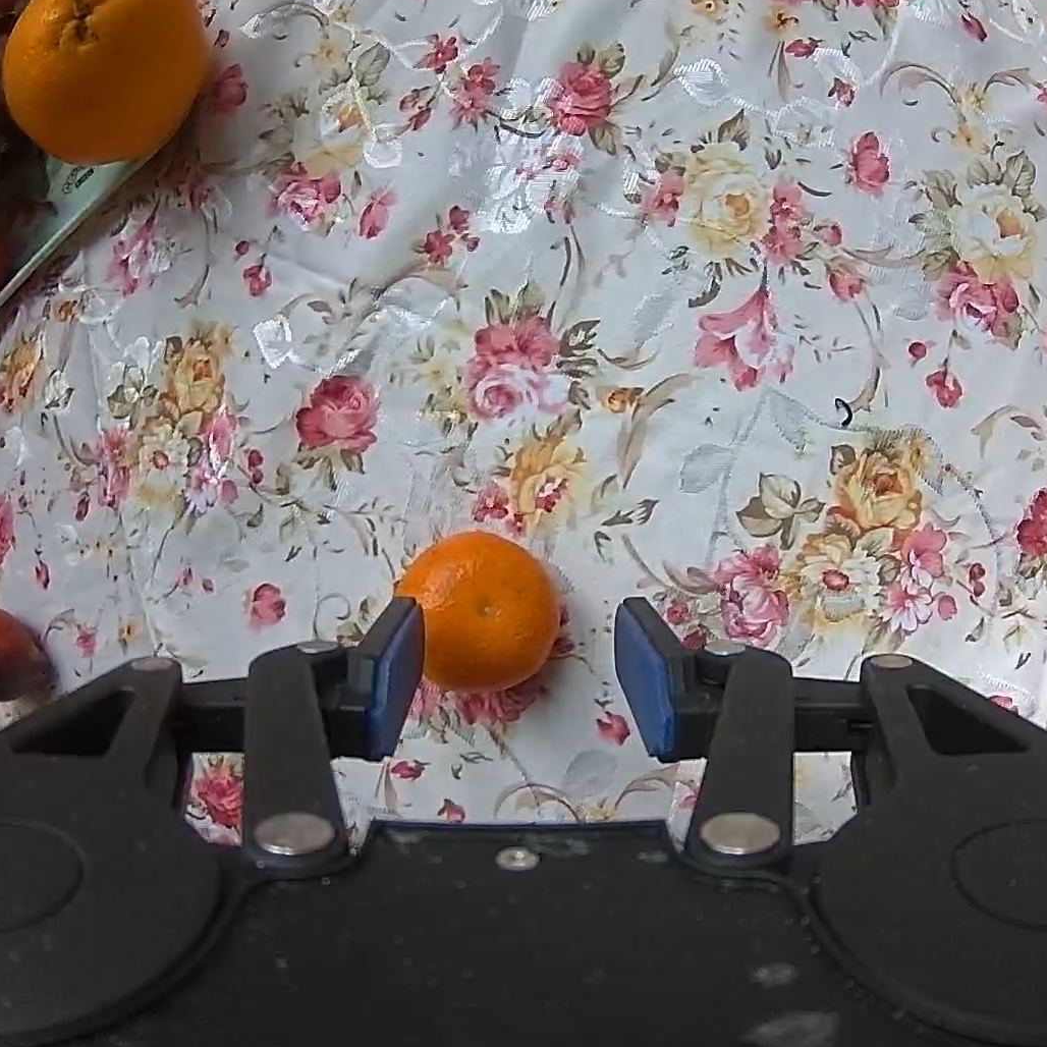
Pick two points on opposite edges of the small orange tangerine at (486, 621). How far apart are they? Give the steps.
True size: about 4.0 cm
Opposite edges: (456, 534), (510, 687)
Apparent size = sqrt((510 - 456)^2 + (687 - 534)^2) = 162 px
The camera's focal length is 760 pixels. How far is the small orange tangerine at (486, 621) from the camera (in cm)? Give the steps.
Distance = focal length * true size / apparent size = 760 * 4.0 / 162 = 18.8 cm
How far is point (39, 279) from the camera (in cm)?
23.7
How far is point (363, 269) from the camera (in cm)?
21.1
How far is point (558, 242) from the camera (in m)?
0.20
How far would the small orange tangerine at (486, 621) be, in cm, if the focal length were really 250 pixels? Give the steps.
Distance = focal length * true size / apparent size = 250 * 4.0 / 162 = 6.2 cm
